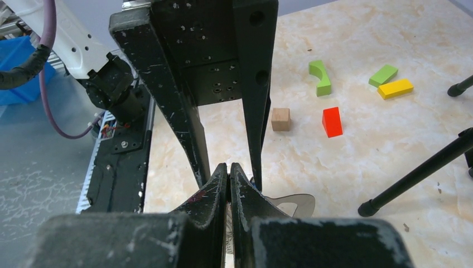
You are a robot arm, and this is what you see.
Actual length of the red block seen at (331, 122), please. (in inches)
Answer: roughly 2.0 inches
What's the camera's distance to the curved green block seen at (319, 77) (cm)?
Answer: roughly 49.0 centimetres
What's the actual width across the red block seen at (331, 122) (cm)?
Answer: roughly 3.0 centimetres
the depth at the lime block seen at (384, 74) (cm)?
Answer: roughly 44.6 centimetres
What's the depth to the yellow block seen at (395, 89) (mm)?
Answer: roughly 423 millimetres
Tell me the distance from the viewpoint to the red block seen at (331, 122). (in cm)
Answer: roughly 40.5 centimetres
